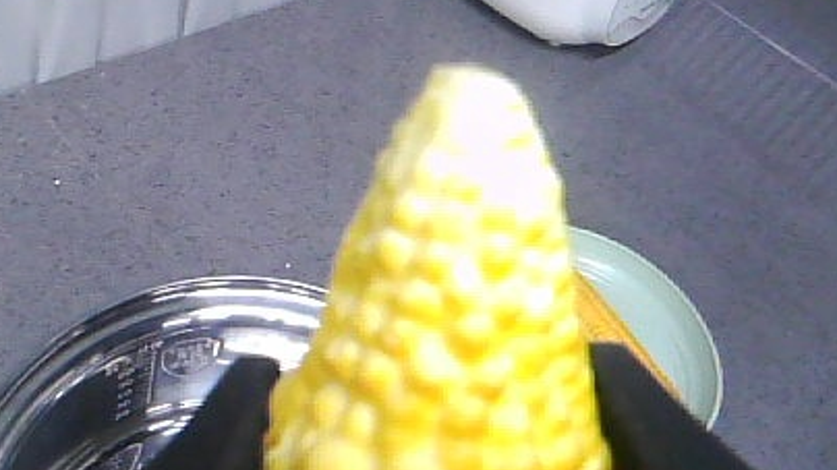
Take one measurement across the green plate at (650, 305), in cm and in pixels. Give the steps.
Real size ≈ 14.7 cm
Endpoints: (593, 232), (722, 399)
Size in the image = √((722 - 593)² + (399 - 232)²) = 211 px
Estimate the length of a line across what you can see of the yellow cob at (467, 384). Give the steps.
Real size ≈ 3.2 cm
Endpoints: (280, 384), (591, 384)
Size in the image = 591 - 280 = 311 px
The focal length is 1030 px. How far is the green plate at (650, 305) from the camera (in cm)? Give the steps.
Depth = focal length × real size / size in the image = 1030 × 14.7 / 211 = 71.8 cm
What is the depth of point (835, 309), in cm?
80.2
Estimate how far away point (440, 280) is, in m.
0.095
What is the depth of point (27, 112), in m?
0.733
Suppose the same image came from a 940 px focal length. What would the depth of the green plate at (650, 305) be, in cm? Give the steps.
Depth = focal length × real size / size in the image = 940 × 14.7 / 211 = 65.5 cm
